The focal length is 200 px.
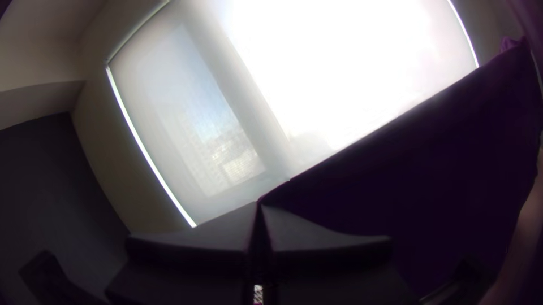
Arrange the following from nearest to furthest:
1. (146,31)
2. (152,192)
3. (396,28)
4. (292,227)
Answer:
1. (292,227)
2. (396,28)
3. (146,31)
4. (152,192)

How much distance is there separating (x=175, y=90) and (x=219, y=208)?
0.594 m

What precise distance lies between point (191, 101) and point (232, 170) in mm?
356

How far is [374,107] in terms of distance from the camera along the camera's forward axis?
0.677m

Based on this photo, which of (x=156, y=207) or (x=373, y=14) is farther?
(x=156, y=207)

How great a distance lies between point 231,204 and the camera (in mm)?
888

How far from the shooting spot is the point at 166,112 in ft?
2.729

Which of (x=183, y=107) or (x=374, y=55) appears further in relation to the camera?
(x=183, y=107)

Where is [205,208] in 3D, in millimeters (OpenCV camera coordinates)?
(-263, 259, 925)

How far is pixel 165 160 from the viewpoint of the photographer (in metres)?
0.903

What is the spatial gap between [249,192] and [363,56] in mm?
766

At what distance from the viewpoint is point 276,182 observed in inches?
32.30

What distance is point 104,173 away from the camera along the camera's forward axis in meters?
1.024

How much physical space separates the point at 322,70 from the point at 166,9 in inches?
31.39

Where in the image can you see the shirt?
(430, 175)

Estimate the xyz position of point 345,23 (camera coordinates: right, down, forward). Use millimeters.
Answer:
(358, -540, 597)

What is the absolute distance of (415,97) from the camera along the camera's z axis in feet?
2.038

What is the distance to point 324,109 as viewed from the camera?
721mm
